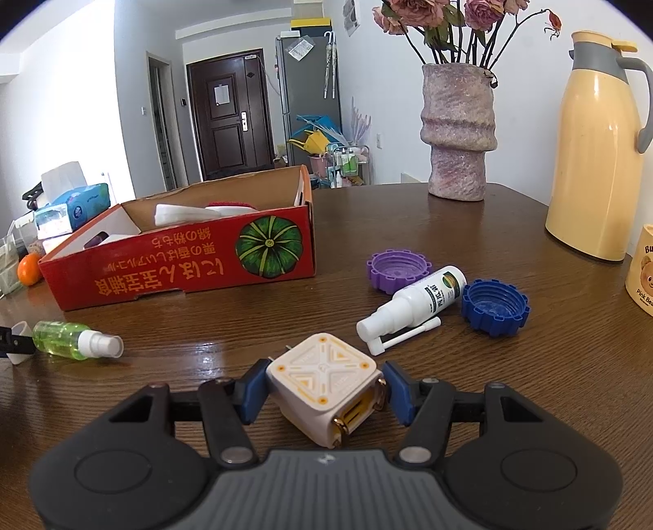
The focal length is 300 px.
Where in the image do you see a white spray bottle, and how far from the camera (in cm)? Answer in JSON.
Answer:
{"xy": [416, 302], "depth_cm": 19.7}

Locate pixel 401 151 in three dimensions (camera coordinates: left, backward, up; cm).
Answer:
(-36.4, -135.5, 70.5)

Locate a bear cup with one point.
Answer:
(643, 273)

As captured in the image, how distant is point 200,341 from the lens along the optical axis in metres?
0.21

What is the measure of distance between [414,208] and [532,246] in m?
0.19

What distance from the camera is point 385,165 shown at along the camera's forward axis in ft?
5.38

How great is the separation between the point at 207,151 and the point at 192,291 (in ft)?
15.19

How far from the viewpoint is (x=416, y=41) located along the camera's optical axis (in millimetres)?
871

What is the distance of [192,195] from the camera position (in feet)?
1.41

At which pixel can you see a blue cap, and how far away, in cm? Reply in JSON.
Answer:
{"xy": [494, 304], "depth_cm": 21.2}

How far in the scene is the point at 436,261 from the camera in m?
0.29

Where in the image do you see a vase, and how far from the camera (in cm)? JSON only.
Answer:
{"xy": [459, 131], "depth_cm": 39.4}

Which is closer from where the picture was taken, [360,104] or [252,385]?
[252,385]

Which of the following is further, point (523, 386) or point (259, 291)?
point (259, 291)

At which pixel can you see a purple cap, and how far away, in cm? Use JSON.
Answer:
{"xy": [398, 269], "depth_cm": 25.0}

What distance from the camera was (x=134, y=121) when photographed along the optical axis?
2113 millimetres

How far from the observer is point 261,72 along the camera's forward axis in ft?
11.46

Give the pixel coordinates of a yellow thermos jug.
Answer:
(596,155)

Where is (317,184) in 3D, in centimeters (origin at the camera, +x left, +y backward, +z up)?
(9.5, -255.7, 96.5)

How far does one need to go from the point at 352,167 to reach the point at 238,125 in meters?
3.08

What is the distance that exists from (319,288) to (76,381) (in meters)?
0.23

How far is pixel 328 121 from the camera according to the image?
2257mm

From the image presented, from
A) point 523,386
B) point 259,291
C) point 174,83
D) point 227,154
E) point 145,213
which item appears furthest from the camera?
point 227,154
